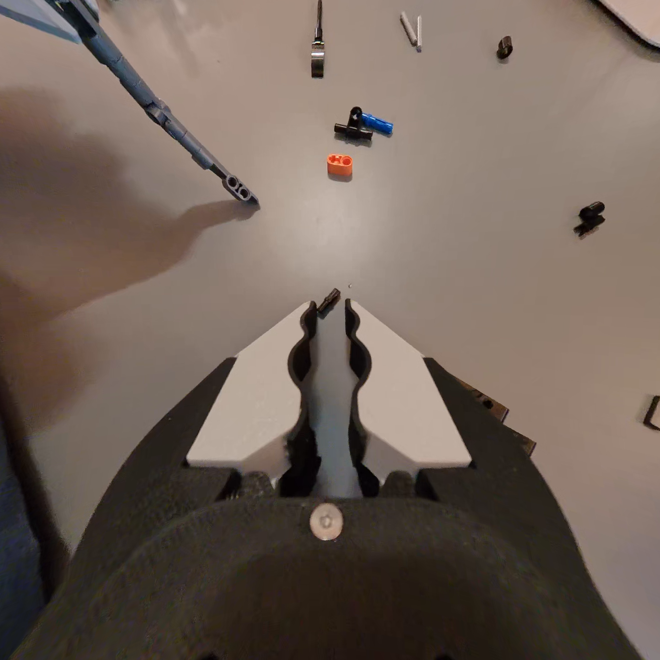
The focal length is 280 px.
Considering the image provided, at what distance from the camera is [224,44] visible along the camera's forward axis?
0.189 m

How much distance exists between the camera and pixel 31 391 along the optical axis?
0.150 metres

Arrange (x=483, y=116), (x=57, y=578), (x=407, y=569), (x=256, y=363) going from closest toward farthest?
(x=407, y=569), (x=256, y=363), (x=57, y=578), (x=483, y=116)

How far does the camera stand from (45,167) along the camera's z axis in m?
0.175

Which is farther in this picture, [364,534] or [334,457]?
[334,457]

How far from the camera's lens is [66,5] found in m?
0.092

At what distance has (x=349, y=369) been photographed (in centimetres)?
15.0

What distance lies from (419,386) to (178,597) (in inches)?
2.69

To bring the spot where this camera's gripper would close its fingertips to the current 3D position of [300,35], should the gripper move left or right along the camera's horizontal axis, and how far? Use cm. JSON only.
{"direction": "left", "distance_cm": 2.0}

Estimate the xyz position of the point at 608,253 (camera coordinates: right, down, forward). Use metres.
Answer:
(0.158, -0.044, 0.157)

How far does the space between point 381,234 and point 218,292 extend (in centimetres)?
10.1

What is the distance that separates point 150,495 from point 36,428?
0.495 feet

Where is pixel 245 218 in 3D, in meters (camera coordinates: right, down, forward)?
(-0.051, -0.067, 0.167)

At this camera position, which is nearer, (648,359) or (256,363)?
(256,363)

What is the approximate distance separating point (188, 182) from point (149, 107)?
0.050 m

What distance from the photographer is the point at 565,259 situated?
157 millimetres

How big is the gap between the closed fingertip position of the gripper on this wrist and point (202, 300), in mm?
74

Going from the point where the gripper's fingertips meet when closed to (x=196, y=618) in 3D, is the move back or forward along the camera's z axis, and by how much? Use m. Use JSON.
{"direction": "back", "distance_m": 0.113}

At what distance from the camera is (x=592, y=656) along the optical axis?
0.119 ft

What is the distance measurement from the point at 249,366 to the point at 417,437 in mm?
54

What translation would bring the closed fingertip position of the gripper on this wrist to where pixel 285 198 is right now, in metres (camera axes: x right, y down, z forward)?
(-0.028, -0.065, 0.016)

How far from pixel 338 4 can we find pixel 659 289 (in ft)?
0.892

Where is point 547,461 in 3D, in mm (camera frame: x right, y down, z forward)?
(110, 66, 139)

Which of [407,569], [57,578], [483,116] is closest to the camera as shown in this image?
[407,569]

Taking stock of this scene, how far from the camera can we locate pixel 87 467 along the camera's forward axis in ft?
0.469

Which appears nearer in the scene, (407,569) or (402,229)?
(407,569)

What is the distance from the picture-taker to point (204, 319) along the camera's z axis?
15.6 centimetres
